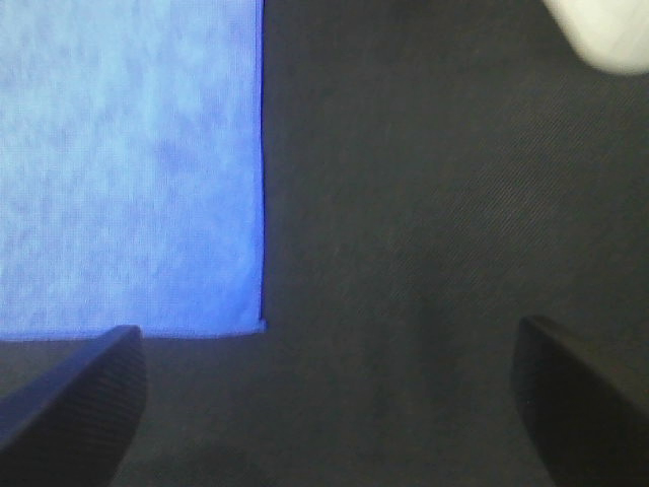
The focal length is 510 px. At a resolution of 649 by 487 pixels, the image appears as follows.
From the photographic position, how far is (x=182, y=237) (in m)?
0.339

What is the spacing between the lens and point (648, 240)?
0.889 ft

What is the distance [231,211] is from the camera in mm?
335

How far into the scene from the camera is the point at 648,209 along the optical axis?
275 mm

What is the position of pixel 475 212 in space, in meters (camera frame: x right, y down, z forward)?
(0.088, -0.008, 0.296)

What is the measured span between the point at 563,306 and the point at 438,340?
0.223 feet

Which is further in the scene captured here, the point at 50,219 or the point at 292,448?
the point at 50,219

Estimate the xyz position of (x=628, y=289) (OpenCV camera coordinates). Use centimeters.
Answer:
(15.8, 3.3, 26.7)

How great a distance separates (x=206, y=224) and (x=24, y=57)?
0.731 feet

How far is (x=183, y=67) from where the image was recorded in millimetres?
372

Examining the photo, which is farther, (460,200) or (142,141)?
(142,141)

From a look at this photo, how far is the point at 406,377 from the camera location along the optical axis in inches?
11.16

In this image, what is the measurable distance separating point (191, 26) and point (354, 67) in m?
0.133

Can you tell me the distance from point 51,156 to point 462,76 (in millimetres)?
299

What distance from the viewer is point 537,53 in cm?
31.2

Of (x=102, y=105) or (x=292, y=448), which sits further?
(x=102, y=105)

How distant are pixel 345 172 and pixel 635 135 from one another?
0.542ft

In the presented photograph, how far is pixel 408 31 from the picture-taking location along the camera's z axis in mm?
336

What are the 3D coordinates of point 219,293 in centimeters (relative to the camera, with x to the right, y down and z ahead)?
(-6.7, 4.3, 32.3)

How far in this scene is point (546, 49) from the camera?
0.311 m

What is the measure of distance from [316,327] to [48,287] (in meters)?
0.195
